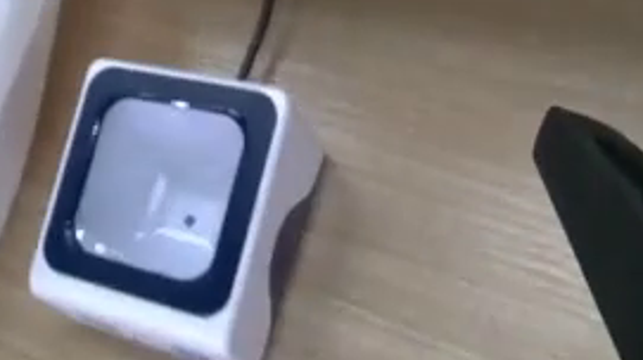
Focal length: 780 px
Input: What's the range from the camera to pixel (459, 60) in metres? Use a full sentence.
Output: The estimated depth of pixel (459, 60) from the camera is 0.348 m.
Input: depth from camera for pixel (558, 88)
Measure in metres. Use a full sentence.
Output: Seen from the camera, pixel (558, 88) lies at a depth of 0.336 m.
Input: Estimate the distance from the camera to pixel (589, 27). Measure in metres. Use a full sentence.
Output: Along the camera's viewing axis, pixel (589, 27) is 0.345 m out.
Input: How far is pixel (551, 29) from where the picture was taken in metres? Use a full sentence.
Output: The camera's distance to pixel (551, 29) comes out to 0.347 m.
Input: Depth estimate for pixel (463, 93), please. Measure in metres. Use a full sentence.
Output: Pixel (463, 93) sits 0.341 m from the camera.
